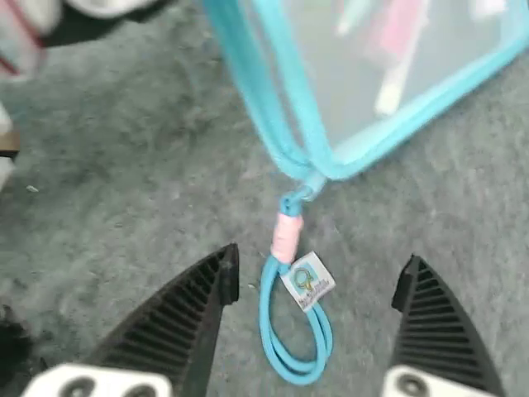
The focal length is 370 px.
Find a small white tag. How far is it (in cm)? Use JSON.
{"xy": [307, 280], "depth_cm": 24.3}
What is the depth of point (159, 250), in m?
0.229
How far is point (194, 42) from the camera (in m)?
0.229
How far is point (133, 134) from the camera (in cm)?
22.6
